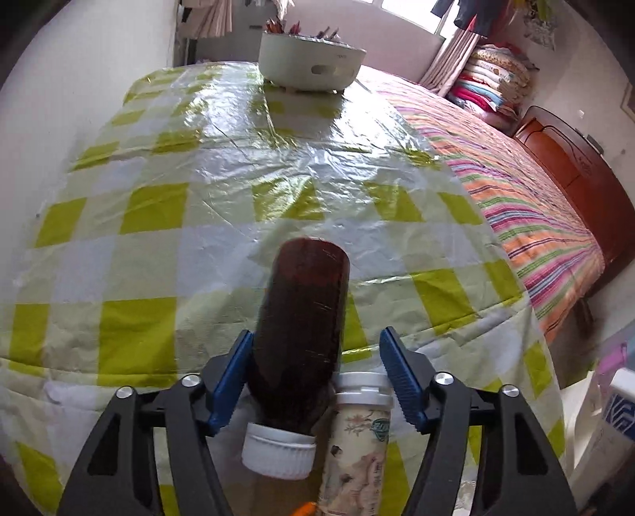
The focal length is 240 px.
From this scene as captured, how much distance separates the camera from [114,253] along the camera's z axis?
129 millimetres

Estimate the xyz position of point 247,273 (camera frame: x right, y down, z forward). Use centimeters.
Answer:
(-4.4, 0.2, 15.0)

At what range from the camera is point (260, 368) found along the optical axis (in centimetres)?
9.3

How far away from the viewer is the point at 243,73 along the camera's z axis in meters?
0.408

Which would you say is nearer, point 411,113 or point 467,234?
point 467,234

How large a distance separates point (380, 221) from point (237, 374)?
0.174m

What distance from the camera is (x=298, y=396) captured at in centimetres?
8.7

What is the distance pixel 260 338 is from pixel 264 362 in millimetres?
11

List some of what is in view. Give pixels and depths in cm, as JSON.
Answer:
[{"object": "white cap", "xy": [278, 453], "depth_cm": 7.2}, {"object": "striped bed", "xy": [516, 191], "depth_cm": 40.3}, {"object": "patterned tube", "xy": [357, 449], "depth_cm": 7.7}, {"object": "dark brown bottle", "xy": [304, 318], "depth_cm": 9.9}, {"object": "white bowl-shaped holder", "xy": [310, 68], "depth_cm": 32.4}, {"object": "checked tablecloth", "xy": [159, 191], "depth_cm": 16.9}]

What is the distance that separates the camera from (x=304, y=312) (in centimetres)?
10.1

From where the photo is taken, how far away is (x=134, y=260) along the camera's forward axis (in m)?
0.132

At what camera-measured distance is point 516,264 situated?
0.900 ft

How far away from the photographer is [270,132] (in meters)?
0.258

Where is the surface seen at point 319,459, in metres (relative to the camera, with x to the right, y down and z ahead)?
(0.001, 0.098, 0.098)

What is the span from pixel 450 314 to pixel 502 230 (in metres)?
0.253

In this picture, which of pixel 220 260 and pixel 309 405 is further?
pixel 220 260

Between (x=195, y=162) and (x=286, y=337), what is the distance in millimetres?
198

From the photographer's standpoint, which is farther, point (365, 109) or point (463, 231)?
point (365, 109)
